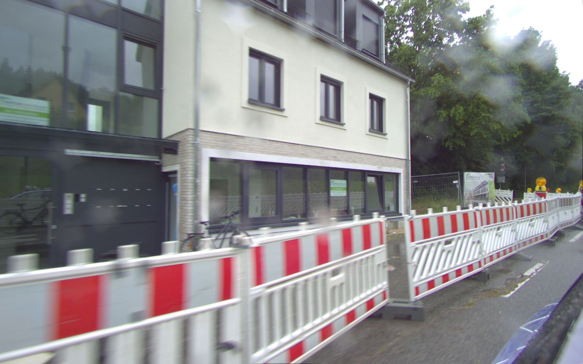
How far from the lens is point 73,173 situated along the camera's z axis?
20.7 ft

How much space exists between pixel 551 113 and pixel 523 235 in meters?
19.5

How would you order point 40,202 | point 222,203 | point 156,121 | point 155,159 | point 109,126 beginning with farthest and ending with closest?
point 222,203 > point 156,121 > point 155,159 > point 109,126 > point 40,202

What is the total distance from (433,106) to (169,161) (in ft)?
54.1

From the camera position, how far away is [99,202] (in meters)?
6.61

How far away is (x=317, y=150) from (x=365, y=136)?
2.47 metres

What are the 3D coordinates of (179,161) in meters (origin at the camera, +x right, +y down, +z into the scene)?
(-2.38, -0.37, 6.67)

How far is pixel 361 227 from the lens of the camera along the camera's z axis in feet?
32.9

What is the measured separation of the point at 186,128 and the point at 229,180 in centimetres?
321

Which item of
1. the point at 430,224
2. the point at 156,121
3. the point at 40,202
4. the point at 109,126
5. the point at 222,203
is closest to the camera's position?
the point at 40,202

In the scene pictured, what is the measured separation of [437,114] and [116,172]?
17171 mm

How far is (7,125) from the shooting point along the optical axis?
15.9 ft

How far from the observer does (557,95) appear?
20265 mm

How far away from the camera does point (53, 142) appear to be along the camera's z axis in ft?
20.0

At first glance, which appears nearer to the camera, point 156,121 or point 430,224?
point 156,121

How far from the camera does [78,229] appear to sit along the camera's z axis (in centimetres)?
633

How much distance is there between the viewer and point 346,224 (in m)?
9.51

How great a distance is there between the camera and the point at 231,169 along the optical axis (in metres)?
9.50

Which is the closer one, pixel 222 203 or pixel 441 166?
pixel 222 203

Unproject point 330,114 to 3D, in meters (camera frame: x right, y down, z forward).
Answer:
(1.45, -2.07, 10.13)

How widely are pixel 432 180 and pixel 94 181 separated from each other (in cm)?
2081

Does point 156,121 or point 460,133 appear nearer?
point 156,121

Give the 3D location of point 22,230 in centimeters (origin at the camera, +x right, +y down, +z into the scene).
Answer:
(-785, 147, 894)
